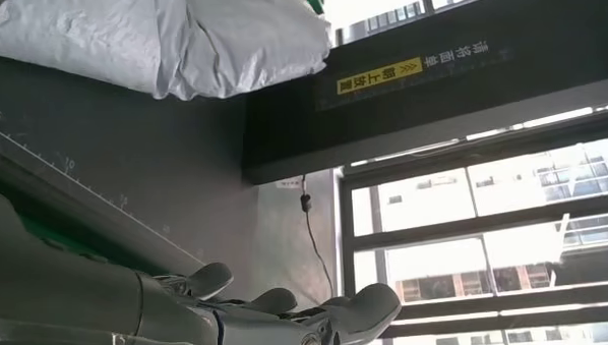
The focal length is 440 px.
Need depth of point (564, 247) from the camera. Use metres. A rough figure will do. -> about 2.81 m
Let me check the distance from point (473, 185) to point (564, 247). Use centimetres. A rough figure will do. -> about 69 cm
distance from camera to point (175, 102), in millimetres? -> about 381 mm
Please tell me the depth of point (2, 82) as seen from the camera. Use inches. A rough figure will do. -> about 9 in
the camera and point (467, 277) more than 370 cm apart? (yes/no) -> no
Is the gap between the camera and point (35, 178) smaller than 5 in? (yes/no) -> no
